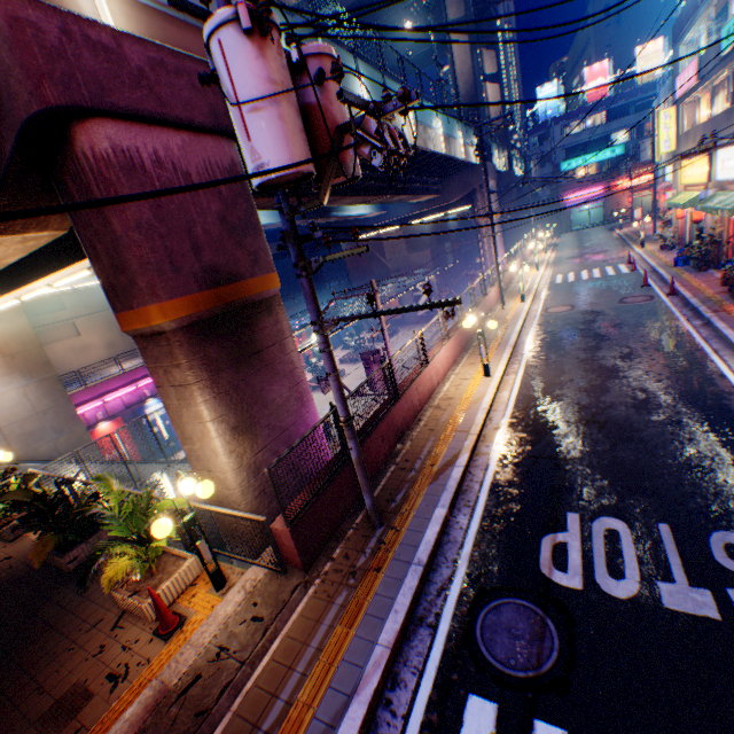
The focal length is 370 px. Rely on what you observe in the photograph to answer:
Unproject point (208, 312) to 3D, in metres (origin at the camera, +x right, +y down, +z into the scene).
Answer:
(-3.02, -1.03, 6.97)

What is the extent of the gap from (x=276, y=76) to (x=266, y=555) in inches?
290

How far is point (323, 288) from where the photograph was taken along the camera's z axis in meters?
61.2

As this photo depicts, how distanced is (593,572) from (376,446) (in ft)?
15.7

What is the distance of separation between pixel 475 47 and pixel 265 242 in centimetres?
3322

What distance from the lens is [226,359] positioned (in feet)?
24.0

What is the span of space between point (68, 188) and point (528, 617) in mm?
9640

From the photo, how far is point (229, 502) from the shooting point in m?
7.76

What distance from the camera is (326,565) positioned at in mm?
6621

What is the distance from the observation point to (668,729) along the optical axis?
3.78 meters

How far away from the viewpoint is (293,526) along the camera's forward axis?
6.30 m

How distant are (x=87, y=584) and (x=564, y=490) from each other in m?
8.32

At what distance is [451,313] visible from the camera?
4910mm

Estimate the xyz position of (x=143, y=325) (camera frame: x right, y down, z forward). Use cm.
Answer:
(-395, -74, 650)

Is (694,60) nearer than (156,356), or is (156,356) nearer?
(156,356)

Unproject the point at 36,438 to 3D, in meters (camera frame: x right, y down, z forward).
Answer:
(-16.24, 3.52, 18.02)

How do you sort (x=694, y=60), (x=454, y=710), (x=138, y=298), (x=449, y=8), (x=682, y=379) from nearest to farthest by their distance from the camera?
1. (x=454, y=710)
2. (x=138, y=298)
3. (x=682, y=379)
4. (x=694, y=60)
5. (x=449, y=8)

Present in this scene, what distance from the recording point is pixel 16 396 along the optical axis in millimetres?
17500

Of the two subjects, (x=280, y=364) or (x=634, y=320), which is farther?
(x=634, y=320)

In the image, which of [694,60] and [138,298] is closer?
[138,298]

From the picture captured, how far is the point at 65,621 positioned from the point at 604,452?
11055mm

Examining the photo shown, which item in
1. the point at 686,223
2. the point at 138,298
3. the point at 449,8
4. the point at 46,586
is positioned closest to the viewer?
the point at 138,298

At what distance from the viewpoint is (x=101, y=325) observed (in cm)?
4297
